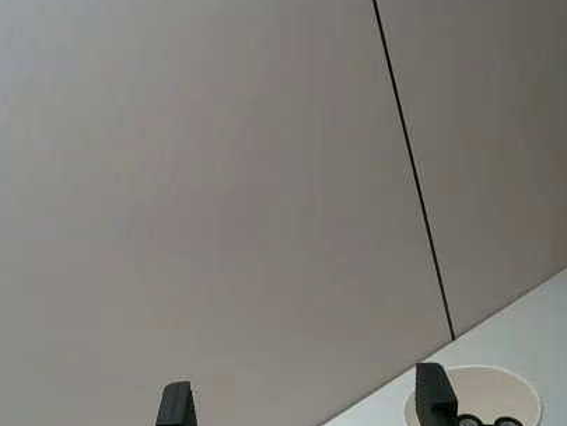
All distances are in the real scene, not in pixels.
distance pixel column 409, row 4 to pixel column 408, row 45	4 centimeters
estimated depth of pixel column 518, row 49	60 centimeters
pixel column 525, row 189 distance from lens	64 centimeters
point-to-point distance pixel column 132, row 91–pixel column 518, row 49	42 centimeters
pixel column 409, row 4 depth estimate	53 centimeters
